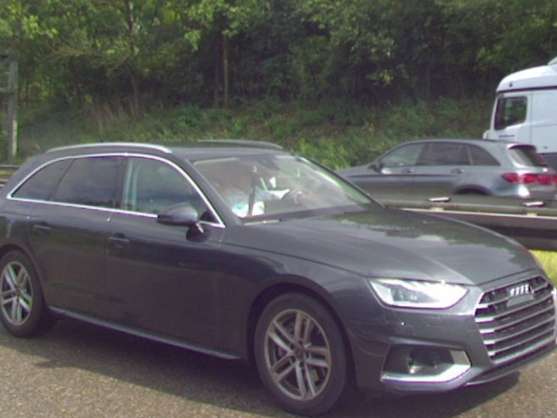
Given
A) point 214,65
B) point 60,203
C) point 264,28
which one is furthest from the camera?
point 214,65

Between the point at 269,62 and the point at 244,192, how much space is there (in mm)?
43516

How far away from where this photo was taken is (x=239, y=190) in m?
6.98

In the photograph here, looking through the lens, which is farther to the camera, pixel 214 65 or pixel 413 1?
pixel 214 65

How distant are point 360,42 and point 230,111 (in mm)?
13797

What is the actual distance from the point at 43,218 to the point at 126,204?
62cm

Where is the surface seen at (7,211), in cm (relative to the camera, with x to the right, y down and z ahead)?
(-201, 1, 633)

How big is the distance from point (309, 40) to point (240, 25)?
666 centimetres

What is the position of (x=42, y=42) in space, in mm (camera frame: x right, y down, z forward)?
(-16349, -11246, 58315)

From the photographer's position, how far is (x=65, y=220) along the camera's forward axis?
5.79 m

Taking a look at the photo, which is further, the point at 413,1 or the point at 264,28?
the point at 264,28

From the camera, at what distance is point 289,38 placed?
48.9 m

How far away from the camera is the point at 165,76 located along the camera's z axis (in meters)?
58.7

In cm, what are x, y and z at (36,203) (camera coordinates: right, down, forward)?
(-172, -4, 609)

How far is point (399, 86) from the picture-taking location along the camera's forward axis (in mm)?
43203

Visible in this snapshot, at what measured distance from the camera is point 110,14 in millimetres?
65064

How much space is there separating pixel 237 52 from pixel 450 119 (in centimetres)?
2107

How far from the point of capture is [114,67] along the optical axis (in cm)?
6044

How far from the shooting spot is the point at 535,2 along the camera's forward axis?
36.8m

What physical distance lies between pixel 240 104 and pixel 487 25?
54.3 ft

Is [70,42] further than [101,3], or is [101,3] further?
[70,42]

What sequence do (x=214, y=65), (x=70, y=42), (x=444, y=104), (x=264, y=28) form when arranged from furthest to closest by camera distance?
(x=70, y=42) > (x=214, y=65) > (x=264, y=28) > (x=444, y=104)

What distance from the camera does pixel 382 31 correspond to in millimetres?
41857
